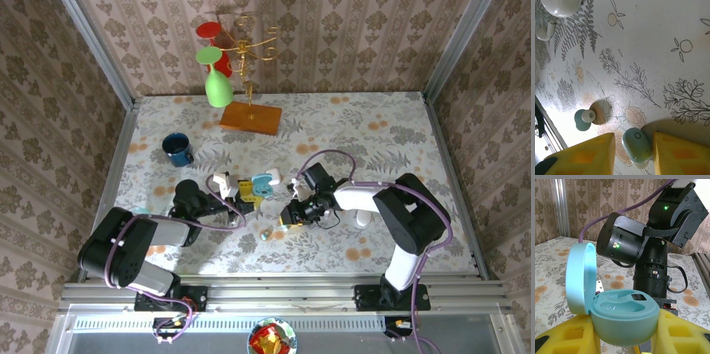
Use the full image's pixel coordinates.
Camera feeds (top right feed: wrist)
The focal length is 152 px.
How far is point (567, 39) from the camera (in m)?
0.15
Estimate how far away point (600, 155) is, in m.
0.07
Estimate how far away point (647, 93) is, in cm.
9.0
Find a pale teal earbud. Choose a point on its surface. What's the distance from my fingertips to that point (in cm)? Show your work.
Where the fingertips would meet: at (633, 139), depth ≈ 9.3 cm
Pale teal earbud: at (636, 144), depth ≈ 9.3 cm
Ahead = object depth − fingertip depth = 9.3 − 9.3 = 0.0 cm
Right of the fingertips ≈ 0.2 cm
Down from the fingertips ≈ 0.3 cm
Distance = √(ahead² + right² + down²) = √(0.0² + 0.2² + 0.3²) = 0.4 cm
